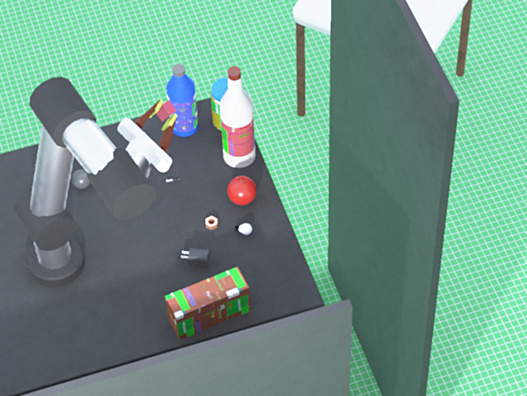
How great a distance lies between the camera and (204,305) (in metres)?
3.341

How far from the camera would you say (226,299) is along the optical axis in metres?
3.361

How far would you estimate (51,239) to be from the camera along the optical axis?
11.030 ft

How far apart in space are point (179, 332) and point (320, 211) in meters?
1.420

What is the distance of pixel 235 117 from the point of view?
11.588 ft

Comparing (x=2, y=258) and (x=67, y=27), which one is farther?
(x=67, y=27)

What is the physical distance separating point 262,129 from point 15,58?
87.4 centimetres

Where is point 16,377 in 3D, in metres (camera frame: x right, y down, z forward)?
(-0.532, 0.385, 3.357)

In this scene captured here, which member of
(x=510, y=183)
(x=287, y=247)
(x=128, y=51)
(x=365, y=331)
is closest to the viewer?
(x=287, y=247)

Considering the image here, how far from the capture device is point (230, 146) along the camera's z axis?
3622 mm

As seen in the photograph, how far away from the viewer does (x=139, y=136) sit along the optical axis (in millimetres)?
3226

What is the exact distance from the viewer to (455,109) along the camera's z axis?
9.927 ft

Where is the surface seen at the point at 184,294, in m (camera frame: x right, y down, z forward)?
(-0.171, 0.208, 3.359)

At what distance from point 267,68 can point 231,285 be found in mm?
1812

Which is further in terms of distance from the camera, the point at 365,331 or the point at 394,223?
the point at 365,331

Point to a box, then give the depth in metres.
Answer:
[208, 303], 3.345 metres

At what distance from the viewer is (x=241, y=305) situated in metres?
3.407

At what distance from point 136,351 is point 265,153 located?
1575 mm
